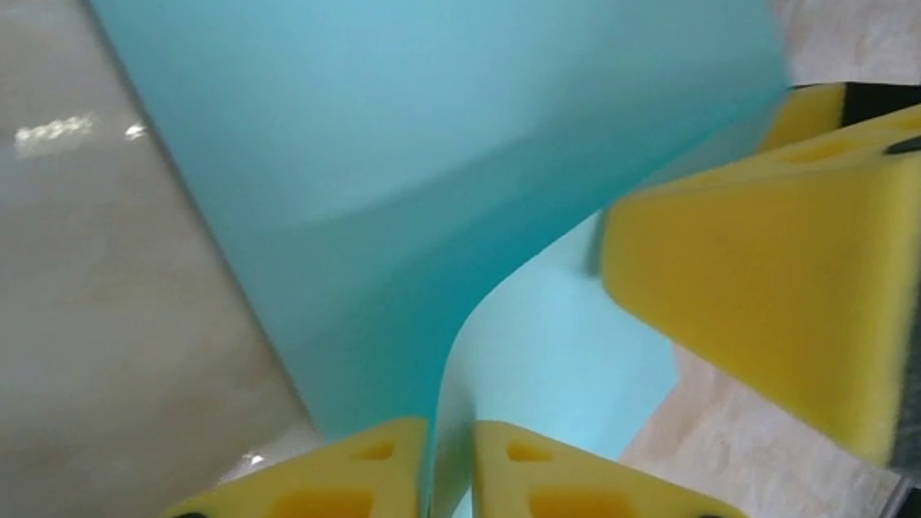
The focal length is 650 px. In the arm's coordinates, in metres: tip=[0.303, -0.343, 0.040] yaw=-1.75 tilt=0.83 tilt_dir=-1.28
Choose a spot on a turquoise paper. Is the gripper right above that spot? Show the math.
Turquoise paper: at (412, 38)
Where the gripper would land: (365, 406)
Error right in the image ≈ 0.010 m
Error up in the image ≈ 0.062 m
Image right, in the arm's axes = (cos(yaw), sin(yaw)) = (cos(-1.75), sin(-1.75)) = (-0.178, -0.984)
Image up, in the arm's axes = (-sin(yaw), cos(yaw)) = (0.984, -0.178)
Move = error right × image right + error up × image up = 0.010 × (-0.178, -0.984) + 0.062 × (0.984, -0.178) = (0.059, -0.021) m
New position = tip + move = (0.303, -0.343) + (0.059, -0.021) = (0.362, -0.364) m
Distance to move = √(0.059² + (-0.021)²) = 0.063 m
Lined up (within 0.02 m)? 0.063 ≥ 0.02, so no
